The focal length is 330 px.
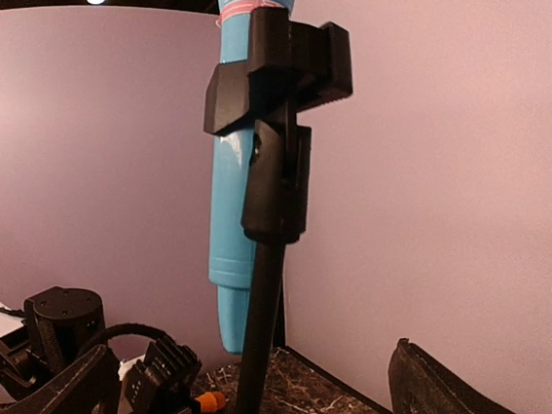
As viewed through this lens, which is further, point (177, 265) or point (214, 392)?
point (177, 265)

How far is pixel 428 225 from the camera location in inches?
20.79

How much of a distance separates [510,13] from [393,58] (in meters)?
0.232

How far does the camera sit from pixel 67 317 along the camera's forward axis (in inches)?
7.72

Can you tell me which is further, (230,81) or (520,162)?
(520,162)

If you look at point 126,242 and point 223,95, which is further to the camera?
point 126,242

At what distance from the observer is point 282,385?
73.1cm

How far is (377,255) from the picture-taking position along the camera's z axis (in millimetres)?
632

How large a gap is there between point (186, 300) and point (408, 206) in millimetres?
567

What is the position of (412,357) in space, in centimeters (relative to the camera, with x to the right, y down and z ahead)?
(4.0, 4.3, 8.5)

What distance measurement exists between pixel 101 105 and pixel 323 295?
676mm

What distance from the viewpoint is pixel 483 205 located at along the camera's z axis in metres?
0.441

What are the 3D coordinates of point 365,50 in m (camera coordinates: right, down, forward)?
(0.177, -0.300, 0.582)

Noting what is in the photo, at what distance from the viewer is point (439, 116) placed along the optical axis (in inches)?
19.01

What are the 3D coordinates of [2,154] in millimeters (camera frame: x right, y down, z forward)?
(-567, -107, 524)

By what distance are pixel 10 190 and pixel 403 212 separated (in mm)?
784

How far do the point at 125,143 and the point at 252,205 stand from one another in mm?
670

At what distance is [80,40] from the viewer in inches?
23.23

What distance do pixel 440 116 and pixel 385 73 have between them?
13.9 centimetres

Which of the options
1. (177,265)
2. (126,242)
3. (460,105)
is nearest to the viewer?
(460,105)

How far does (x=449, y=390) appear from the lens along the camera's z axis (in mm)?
66

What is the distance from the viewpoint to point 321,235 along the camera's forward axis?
76.8 cm

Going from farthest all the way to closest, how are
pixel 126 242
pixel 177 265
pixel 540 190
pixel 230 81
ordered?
1. pixel 177 265
2. pixel 126 242
3. pixel 540 190
4. pixel 230 81
